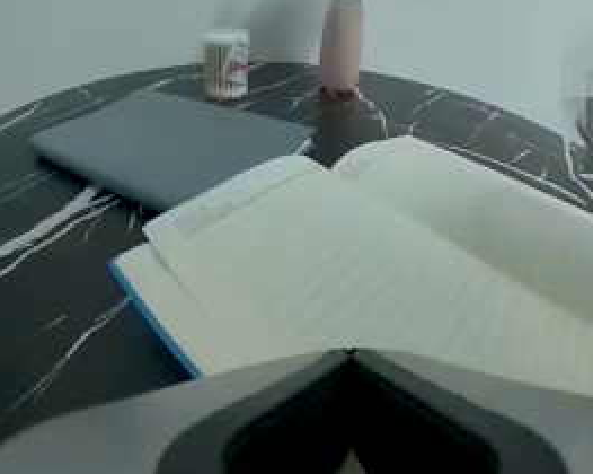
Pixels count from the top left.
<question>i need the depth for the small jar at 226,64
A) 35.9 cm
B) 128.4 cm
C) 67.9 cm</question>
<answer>A</answer>
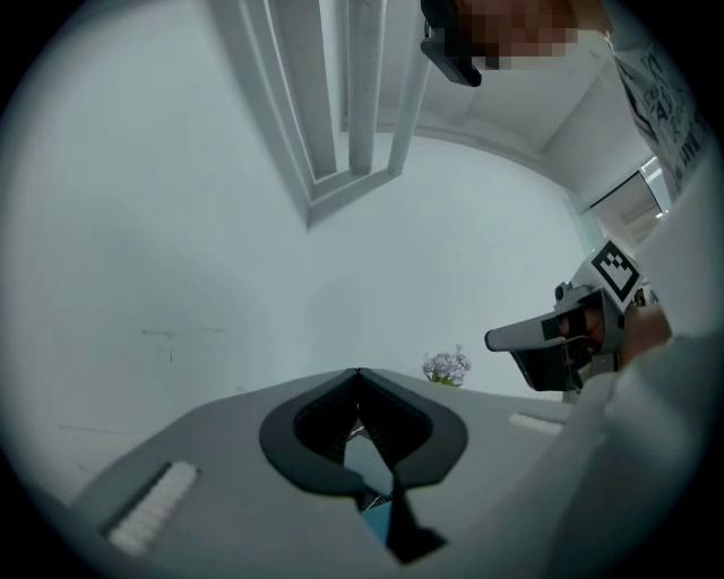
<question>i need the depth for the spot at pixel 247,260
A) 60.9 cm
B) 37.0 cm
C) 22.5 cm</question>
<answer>B</answer>
